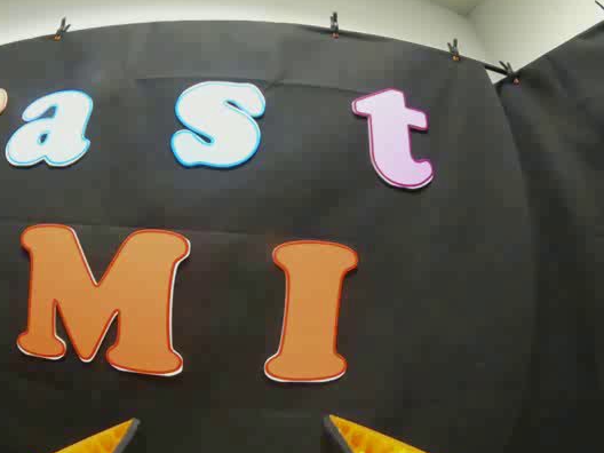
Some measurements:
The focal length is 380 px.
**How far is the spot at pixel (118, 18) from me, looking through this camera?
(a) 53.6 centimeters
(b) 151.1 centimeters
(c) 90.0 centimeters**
(c)

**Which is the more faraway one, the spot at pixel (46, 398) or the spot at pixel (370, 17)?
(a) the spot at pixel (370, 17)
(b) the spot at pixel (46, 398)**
(a)

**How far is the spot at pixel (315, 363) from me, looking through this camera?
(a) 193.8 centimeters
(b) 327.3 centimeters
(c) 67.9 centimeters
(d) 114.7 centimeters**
(c)

